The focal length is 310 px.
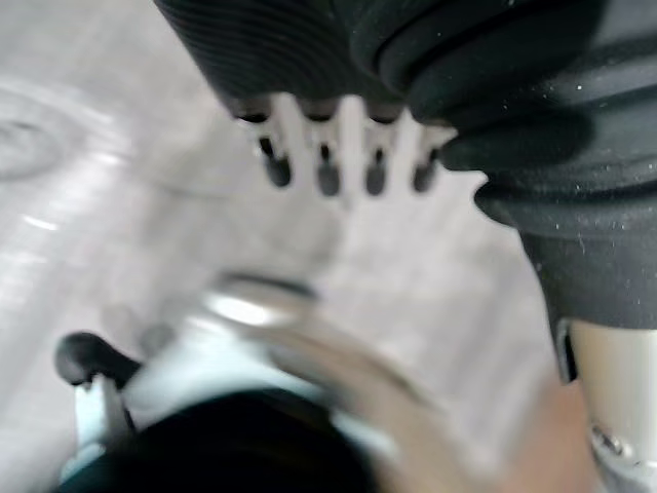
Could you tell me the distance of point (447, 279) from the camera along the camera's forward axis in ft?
1.85

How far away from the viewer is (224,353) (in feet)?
0.76

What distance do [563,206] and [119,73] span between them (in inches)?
25.76

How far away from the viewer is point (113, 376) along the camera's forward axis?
244 millimetres

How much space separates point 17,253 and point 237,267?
343mm

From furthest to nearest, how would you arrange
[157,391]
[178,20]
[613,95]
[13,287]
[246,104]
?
[13,287] > [157,391] > [246,104] > [178,20] > [613,95]

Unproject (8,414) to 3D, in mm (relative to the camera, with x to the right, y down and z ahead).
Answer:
(-542, 261, 497)

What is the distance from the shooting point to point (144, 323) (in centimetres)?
51.0

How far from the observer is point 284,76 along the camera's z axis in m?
0.08

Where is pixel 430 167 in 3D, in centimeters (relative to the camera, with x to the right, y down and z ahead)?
(5.5, -5.3, 18.6)

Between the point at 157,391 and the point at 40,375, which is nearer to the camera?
the point at 157,391

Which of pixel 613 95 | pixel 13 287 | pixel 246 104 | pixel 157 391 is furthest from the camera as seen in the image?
pixel 13 287

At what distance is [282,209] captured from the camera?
52.6 cm

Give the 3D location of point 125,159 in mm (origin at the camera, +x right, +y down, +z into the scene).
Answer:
(-343, -154, 499)

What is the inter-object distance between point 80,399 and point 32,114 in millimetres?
507

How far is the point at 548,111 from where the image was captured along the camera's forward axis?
0.158 ft

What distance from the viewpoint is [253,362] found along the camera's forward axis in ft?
0.74

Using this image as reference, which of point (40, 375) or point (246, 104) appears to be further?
point (40, 375)

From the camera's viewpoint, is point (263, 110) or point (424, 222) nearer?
point (263, 110)

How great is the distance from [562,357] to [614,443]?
2.4 cm

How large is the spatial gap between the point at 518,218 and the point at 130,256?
0.58m

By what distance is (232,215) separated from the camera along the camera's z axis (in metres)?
0.52

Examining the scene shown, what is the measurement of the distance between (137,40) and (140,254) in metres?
0.34
